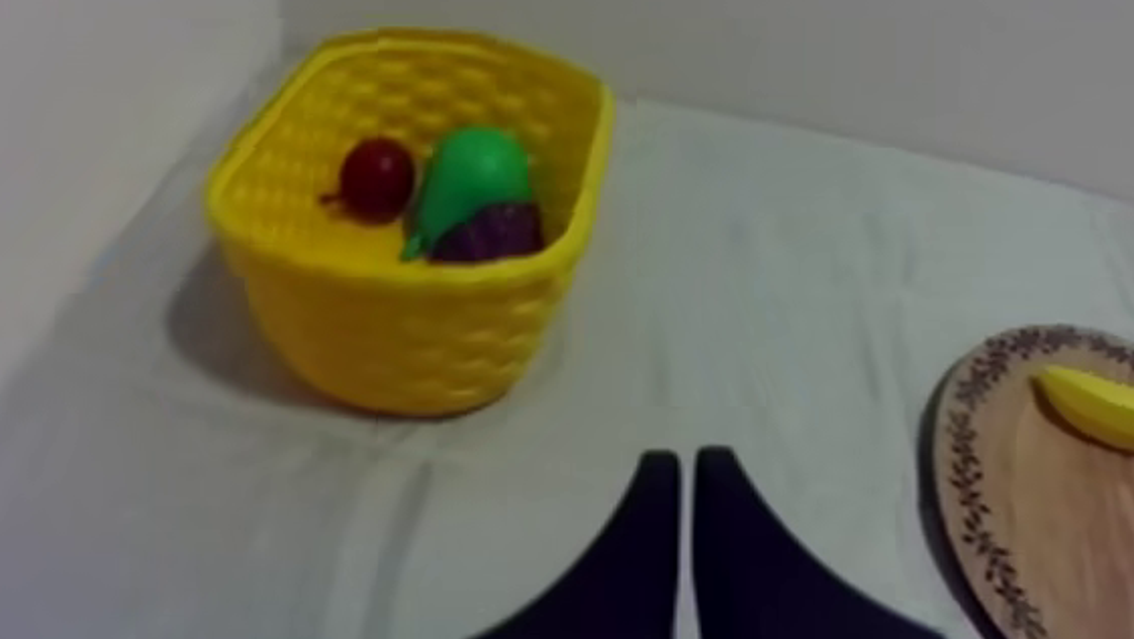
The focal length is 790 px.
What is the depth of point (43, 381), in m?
0.334
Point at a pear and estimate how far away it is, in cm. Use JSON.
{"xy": [469, 185], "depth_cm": 43.4}
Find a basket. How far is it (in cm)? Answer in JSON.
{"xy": [415, 304], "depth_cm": 30.0}
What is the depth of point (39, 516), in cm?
27.4
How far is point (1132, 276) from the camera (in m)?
0.568
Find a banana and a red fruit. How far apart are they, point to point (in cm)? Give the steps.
Banana: at (1118, 405), depth ≈ 40.8 cm
Red fruit: at (374, 174), depth ≈ 44.9 cm
Difference across the image ≈ 46.9 cm
Depth difference = 44.9 - 40.8 = 4.1 cm
Distance = sqrt(difference across the image^2 + depth difference^2) = sqrt(46.9^2 + 4.1^2) = 47.1 cm
